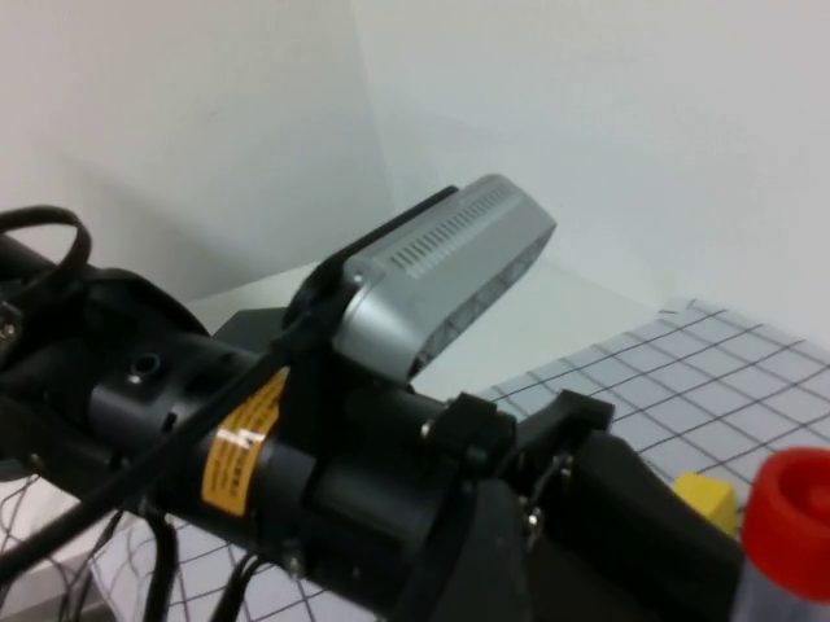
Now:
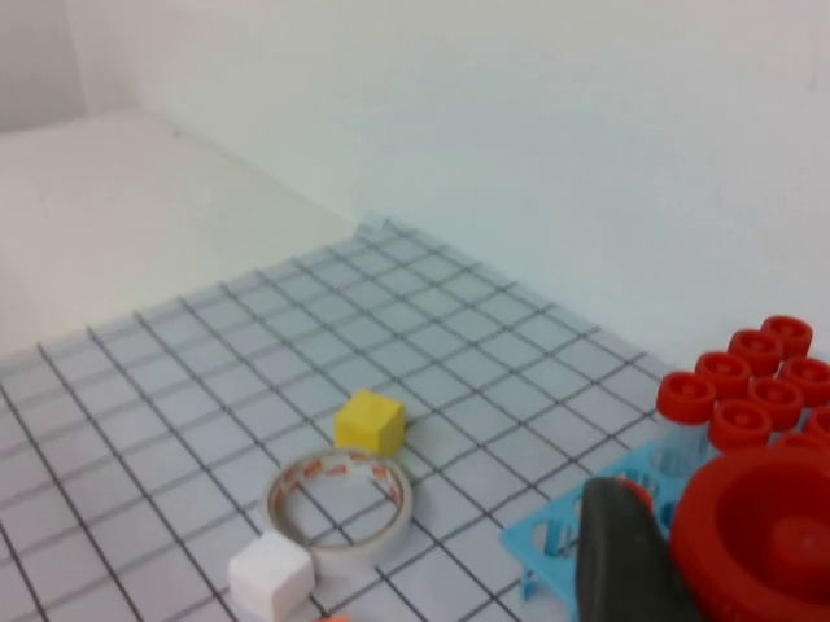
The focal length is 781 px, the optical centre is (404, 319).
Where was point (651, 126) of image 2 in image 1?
out of view
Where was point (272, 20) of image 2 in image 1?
[566, 127]
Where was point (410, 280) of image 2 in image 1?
[724, 360]
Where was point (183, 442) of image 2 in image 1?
hidden
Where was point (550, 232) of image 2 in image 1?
out of view
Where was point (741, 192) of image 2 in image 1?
out of view
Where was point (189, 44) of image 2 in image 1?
[488, 159]
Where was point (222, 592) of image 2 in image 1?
out of view
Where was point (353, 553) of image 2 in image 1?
out of view
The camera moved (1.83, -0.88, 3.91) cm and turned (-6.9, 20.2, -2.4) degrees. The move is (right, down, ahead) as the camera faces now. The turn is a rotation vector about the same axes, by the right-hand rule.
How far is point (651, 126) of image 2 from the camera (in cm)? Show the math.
In image 1: out of view, so can't triangulate
Depth by eye ≈ 54.0 cm
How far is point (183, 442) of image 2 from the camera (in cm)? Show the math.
In image 1: hidden, so can't triangulate
Depth by eye ≈ 51.6 cm
